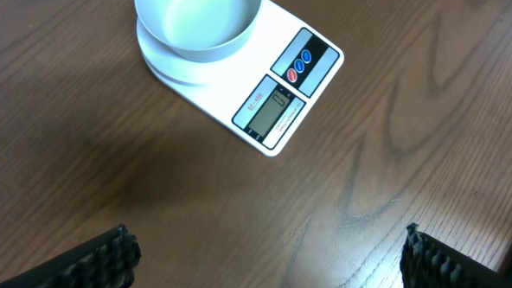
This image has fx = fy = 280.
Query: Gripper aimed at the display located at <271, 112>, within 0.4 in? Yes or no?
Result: no
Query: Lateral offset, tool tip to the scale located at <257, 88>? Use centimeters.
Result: left: 1.6 cm
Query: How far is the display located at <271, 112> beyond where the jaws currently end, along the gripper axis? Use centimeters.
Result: roughly 22.1 cm
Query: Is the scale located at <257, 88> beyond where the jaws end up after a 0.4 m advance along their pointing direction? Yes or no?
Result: no
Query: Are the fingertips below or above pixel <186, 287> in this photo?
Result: above
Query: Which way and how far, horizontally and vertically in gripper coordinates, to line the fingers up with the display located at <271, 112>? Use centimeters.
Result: left: 0.1 cm, down: 2.7 cm
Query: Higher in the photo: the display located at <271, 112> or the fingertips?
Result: the display located at <271, 112>
